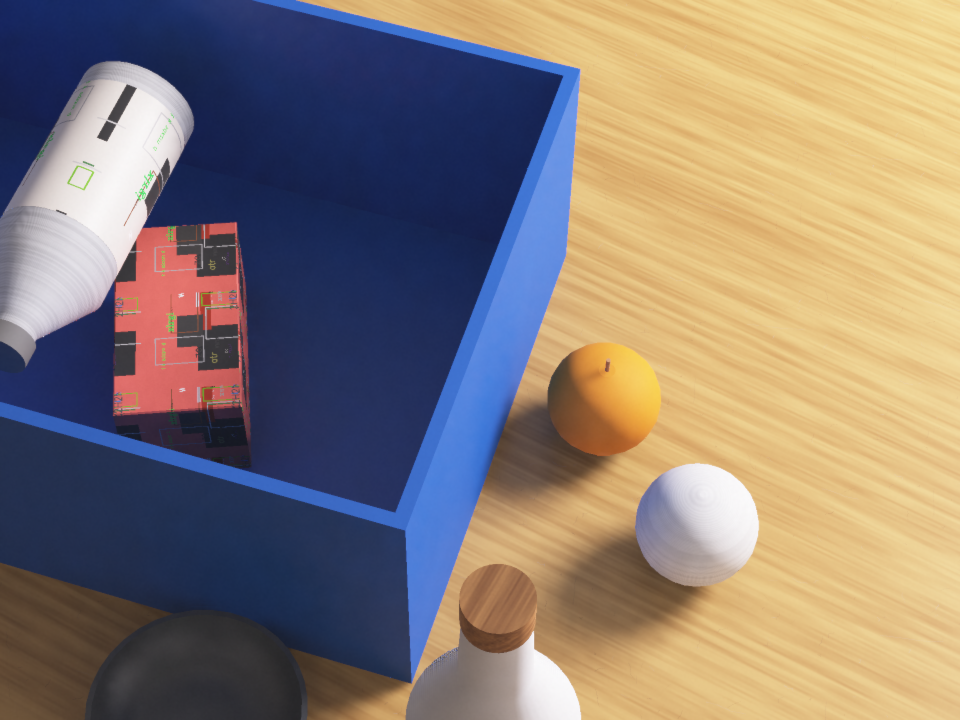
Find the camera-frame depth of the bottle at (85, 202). Its depth is about 1092 mm.
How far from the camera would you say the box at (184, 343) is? Looks like 1120 mm.
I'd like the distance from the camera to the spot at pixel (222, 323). Maybe 1128 mm.
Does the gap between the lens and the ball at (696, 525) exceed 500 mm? yes
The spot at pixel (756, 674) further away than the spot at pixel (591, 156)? no
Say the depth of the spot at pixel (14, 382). Estimated at 1183 mm.
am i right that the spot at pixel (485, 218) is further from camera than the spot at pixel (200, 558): yes
